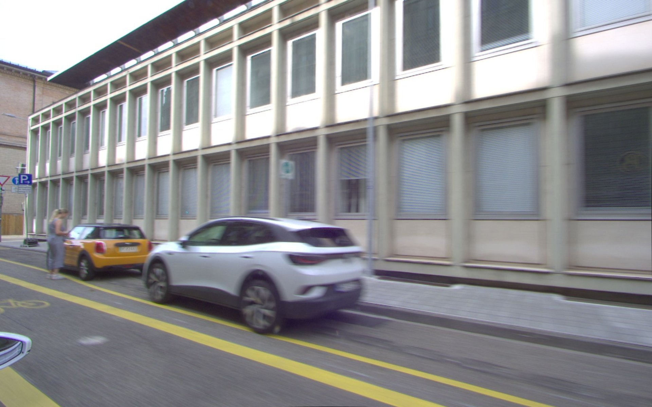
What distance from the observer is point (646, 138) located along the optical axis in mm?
8270

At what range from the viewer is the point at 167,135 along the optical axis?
15137 millimetres

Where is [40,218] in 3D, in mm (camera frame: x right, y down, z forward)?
(-19577, 597, 22857)

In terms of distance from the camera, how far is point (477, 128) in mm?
7977

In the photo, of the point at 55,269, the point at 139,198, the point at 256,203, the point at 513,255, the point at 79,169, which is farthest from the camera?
the point at 79,169

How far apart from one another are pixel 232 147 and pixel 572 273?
35.0 feet

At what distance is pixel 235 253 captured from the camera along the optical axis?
200 inches

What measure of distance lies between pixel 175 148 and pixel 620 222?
585 inches

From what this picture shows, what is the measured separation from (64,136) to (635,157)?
27623 millimetres

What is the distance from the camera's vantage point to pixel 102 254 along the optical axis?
8503 mm

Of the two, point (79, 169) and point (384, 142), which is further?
point (79, 169)

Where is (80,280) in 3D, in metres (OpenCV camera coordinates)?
(-6.15, 1.71, 8.34)

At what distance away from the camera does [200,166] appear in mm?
13229

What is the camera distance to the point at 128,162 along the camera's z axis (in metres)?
16.4

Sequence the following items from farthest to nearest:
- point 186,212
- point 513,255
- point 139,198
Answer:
1. point 139,198
2. point 186,212
3. point 513,255

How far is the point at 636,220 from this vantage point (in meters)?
6.37

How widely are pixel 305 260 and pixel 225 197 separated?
9301 mm

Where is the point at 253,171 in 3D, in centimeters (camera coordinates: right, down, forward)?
(-276, -139, 1266)

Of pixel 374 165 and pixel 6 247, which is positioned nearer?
pixel 374 165

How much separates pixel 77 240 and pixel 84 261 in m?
0.89

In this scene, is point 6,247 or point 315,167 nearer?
point 315,167

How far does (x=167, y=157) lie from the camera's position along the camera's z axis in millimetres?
14529

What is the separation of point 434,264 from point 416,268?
1.49 feet
